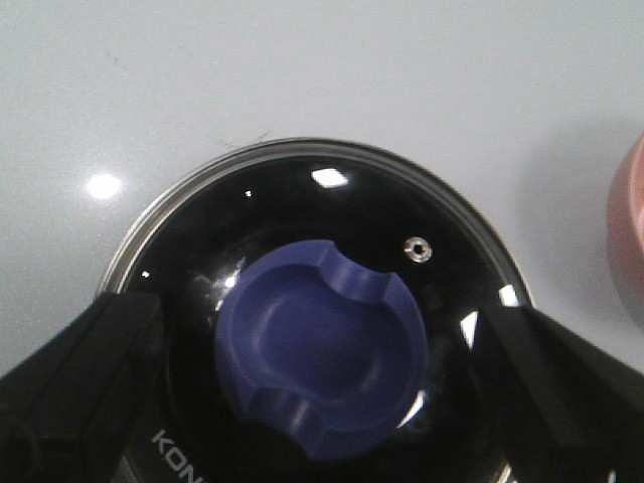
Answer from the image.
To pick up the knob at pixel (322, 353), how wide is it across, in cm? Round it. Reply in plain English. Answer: The true width of the knob at pixel (322, 353) is 6 cm.
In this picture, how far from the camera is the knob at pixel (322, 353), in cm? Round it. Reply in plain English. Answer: Seen from the camera, the knob at pixel (322, 353) lies at a depth of 14 cm.
